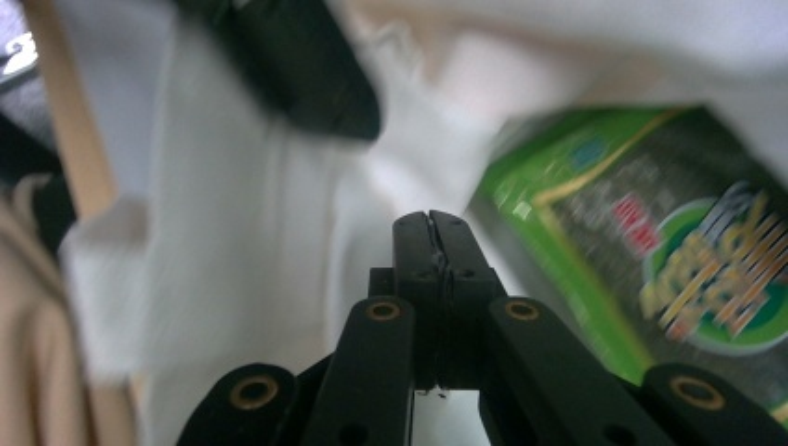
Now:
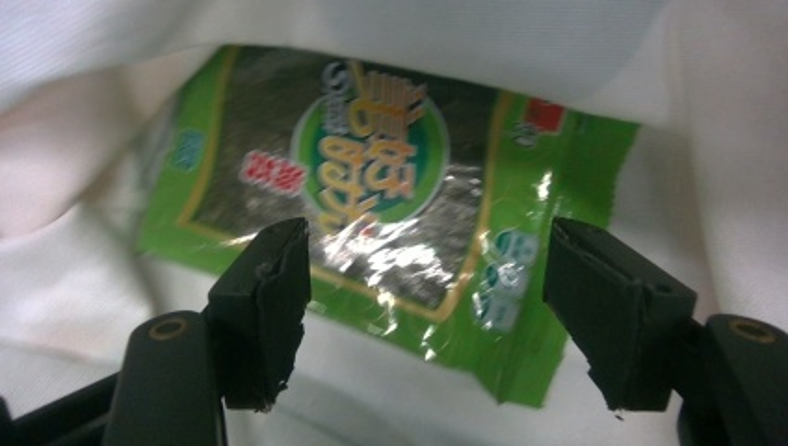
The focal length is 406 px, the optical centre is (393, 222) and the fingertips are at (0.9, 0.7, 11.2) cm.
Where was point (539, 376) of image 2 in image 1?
out of view
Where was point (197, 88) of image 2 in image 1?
[627, 117]
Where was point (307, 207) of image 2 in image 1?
[642, 272]
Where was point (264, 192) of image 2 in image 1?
[616, 233]
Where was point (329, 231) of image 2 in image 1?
[648, 304]
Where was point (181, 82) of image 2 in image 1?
[620, 105]
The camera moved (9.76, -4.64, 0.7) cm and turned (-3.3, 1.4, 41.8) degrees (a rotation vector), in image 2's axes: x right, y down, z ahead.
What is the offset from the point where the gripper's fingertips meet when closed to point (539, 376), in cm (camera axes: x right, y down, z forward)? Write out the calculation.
Same point in image 1: out of view, so can't triangulate
Depth: about 12.5 cm
Right of the camera = (x - centre x) * depth / focal length = (539 - 393) * 12.5 / 406 = 4.5 cm
Down from the camera = (y - centre y) * depth / focal length = (376 - 222) * 12.5 / 406 = 4.7 cm
Offset = (right, down, depth) - fingertips = (4.5, 4.7, 12.5) - (0.9, 0.7, 11.2) = (3.6, 4.0, 1.3) cm
Between the fingers? no
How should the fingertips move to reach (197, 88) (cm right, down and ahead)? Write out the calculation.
Same point in image 1: (627, 117)
Lens distortion: small
Without the rotation = (627, 117) rotated by (3.3, -1.4, -41.8) degrees = (482, -34)
Shift in x = 482 - 197 = 285 px
Pixels from centre = 482 - 393 = 89 px
Depth = (focal length * move right - pixels from centre * move ahead) / shift = (406 * 9.76 - 89 * 0.7) / 285 = (3962.56 - 62.3) / 285 = 3900.26 / 285 = 13.7 cm
Right of the camera = (x - centre x) * depth / focal length = (197 - 393) * 13.7 / 406 = -6.6 cm
Down from the camera = (y - centre y) * depth / focal length = (88 - 222) * 13.7 / 406 = -4.5 cm
Offset = (right, down, depth) - fingertips = (-6.6, -4.5, 13.7) - (0.9, 0.7, 11.2) = (-7.5, -5.2, 2.5) cm
Between the fingers? no
